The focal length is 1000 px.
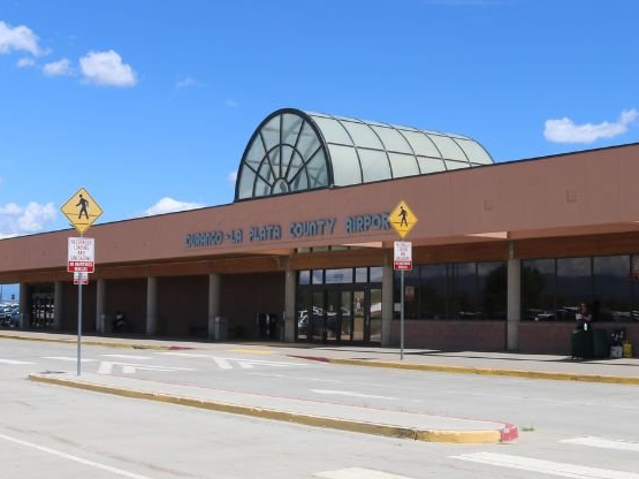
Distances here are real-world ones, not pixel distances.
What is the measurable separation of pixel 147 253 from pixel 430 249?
16.5 meters

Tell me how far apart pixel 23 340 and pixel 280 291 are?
12504 mm

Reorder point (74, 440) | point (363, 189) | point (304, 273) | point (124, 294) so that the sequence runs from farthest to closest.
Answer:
point (124, 294) → point (304, 273) → point (363, 189) → point (74, 440)

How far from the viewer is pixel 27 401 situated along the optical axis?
56.1ft

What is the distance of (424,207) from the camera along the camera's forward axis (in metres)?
30.3

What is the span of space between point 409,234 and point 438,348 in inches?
185

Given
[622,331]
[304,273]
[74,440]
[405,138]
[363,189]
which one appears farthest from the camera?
[405,138]

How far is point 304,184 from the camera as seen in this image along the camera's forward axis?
148 feet

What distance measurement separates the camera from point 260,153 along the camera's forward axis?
48730mm

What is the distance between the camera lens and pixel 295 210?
3590 centimetres

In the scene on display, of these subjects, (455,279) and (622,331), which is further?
(455,279)

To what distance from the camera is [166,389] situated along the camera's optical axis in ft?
60.0

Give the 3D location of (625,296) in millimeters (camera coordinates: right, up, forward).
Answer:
(8569, -1595, 28018)

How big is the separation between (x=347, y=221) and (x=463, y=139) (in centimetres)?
2026

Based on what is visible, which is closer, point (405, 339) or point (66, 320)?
point (405, 339)

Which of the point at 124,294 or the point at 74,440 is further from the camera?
the point at 124,294

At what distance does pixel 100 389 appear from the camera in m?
19.3

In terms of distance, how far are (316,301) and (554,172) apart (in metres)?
15.2

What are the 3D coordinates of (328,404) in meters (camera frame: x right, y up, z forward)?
(0.14, -2.54, 15.34)

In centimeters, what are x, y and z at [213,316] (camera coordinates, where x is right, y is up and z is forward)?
(-472, -341, 4450)

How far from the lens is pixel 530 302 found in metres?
30.7

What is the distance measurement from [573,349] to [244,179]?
25.8 meters

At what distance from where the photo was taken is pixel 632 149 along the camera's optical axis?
24684 mm
